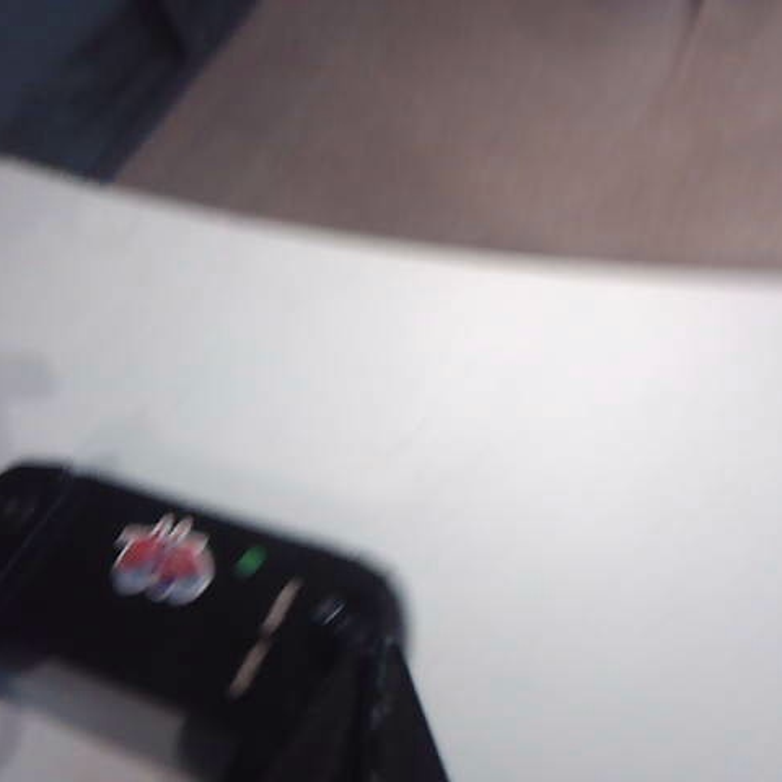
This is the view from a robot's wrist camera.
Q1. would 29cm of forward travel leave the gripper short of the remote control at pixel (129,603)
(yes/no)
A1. no

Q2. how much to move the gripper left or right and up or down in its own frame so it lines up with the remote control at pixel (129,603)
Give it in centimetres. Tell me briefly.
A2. Move 12.6cm left and 15.6cm down.

